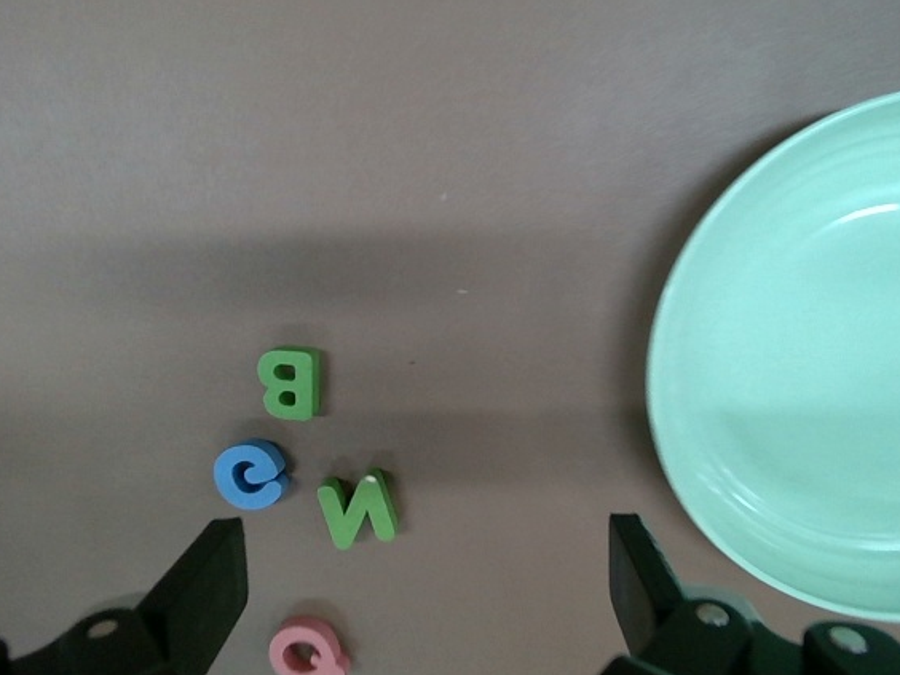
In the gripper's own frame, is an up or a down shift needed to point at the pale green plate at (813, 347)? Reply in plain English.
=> To aim directly at the pale green plate at (813, 347), the end effector must shift, in its own frame, up.
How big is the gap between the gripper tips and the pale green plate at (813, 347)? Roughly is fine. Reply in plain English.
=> The fingertips are 173 millimetres from the pale green plate.
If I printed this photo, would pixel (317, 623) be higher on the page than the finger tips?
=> No.
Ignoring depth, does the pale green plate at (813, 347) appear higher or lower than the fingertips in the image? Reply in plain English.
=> The pale green plate at (813, 347) is higher in the image.
